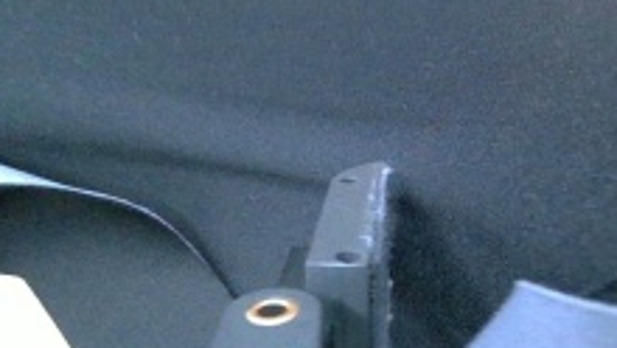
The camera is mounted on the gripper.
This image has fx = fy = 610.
What's the depth to the spot at pixel (371, 150)?
[A] 7.9 centimeters
[B] 14.5 centimeters
[C] 48.6 centimeters
[D] 26.6 centimeters

[B]

From this vantage point, how far off is the spot at pixel (239, 161)?
[A] 68.6 centimeters
[B] 15.8 centimeters
[C] 32.9 centimeters
[D] 143.3 centimeters

[B]

Tell me if the spot at pixel (301, 307) is nearer to the camera than 12 centimeters.
[A] Yes
[B] No

[A]

Of the spot at pixel (346, 130) and the spot at pixel (351, 326), which is a longer way from the camera?
[A] the spot at pixel (346, 130)
[B] the spot at pixel (351, 326)

[A]

